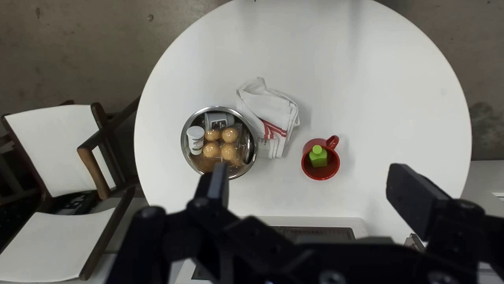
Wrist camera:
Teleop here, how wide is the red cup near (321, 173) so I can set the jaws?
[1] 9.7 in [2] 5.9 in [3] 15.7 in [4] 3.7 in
[4]
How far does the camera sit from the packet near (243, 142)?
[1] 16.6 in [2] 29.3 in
[2]
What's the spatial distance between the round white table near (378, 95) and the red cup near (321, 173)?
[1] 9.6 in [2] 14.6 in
[1]
